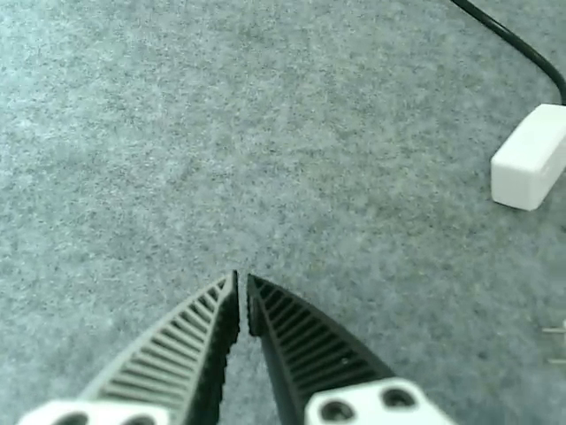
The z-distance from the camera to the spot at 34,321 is 16.3cm.
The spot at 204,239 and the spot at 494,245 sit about 13.1cm from each other.
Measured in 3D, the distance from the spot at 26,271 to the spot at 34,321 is 2.1cm.
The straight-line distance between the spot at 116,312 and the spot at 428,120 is 17.0cm.
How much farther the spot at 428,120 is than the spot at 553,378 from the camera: 3.4cm.
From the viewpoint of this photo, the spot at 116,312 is 16.6cm away.
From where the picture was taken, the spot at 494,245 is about 18.3cm away.
